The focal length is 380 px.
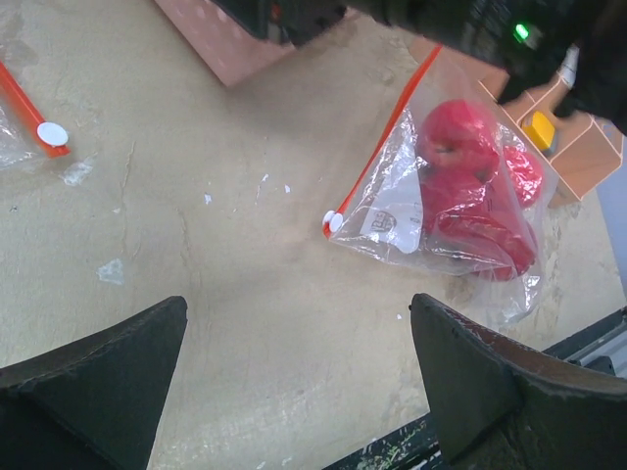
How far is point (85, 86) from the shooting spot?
0.261 m

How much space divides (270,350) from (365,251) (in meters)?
0.109

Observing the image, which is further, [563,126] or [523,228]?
[563,126]

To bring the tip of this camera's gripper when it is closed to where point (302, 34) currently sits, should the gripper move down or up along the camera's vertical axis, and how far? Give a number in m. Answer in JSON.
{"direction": "up", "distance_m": 0.122}

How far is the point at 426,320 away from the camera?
0.424ft

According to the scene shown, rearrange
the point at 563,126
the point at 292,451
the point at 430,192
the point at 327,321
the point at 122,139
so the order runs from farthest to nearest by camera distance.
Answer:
the point at 563,126 → the point at 430,192 → the point at 327,321 → the point at 292,451 → the point at 122,139

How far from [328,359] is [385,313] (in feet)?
0.250

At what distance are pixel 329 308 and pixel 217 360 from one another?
104 mm

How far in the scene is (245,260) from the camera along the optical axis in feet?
0.983

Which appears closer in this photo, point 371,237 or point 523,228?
point 371,237

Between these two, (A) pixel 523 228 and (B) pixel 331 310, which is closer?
(B) pixel 331 310

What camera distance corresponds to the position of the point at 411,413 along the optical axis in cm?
36.0

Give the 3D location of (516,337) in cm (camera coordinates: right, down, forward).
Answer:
(24.6, 12.3, 46.8)

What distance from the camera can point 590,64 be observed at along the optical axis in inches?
5.62

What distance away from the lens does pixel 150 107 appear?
28.2 cm

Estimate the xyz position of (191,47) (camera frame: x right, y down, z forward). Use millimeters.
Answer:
(-104, -156, 309)

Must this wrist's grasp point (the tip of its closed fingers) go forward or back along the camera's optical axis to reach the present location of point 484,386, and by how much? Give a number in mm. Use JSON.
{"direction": "back", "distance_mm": 62}

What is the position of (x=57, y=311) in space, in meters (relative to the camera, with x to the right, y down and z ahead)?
(-0.159, 0.045, 0.230)

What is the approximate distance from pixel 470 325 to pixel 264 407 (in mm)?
224

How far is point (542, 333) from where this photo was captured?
50.0 centimetres

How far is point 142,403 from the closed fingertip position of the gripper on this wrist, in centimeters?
6.2

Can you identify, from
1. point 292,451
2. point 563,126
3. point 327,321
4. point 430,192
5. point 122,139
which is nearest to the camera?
point 122,139

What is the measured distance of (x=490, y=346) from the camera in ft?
0.299

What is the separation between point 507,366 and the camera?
0.078 meters

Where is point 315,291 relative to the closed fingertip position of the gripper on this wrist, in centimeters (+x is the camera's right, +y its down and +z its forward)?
(0.6, 2.1, 18.0)

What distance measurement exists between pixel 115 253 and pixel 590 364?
0.619 m

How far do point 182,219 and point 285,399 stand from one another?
0.520ft
